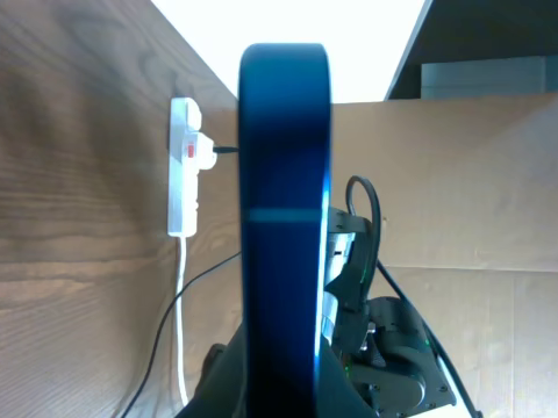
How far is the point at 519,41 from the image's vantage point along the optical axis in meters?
2.404

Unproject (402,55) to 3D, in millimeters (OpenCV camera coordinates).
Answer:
(240, -299, 735)

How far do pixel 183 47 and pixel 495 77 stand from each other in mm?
2638

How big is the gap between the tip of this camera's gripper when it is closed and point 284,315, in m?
0.042

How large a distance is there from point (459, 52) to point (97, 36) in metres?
2.675

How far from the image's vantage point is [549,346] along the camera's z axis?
34.72 inches

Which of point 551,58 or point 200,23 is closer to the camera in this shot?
point 200,23

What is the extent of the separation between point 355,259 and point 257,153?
22.1 cm

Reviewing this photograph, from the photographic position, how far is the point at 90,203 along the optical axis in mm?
375

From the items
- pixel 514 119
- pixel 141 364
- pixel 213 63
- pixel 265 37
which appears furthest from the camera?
pixel 514 119

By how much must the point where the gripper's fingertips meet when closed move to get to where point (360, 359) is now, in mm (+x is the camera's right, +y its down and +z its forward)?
(59, 69, 164)

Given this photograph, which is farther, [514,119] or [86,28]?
[514,119]

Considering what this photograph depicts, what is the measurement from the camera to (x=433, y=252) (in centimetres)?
93.0

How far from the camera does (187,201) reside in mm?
570

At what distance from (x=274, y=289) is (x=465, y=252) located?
976mm

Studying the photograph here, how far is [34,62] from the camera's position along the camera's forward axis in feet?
0.982

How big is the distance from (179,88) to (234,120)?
13.09 inches

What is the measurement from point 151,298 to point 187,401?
0.796 ft

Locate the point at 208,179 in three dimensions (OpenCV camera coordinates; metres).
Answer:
(-0.138, -0.058, 0.736)

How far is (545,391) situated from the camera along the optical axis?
882 mm

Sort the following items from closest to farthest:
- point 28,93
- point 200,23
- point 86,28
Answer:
point 28,93 < point 86,28 < point 200,23

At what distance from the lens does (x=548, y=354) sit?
34.73 inches

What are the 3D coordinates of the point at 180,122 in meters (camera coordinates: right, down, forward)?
(-0.145, -0.128, 0.553)

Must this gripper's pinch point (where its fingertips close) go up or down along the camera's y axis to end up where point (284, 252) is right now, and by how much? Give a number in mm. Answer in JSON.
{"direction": "up", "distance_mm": 28}

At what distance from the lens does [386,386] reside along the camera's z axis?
0.252 m

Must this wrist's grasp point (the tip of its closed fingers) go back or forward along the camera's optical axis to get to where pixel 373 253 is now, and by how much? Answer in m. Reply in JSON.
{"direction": "forward", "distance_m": 0.164}

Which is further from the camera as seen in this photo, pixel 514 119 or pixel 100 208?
pixel 514 119
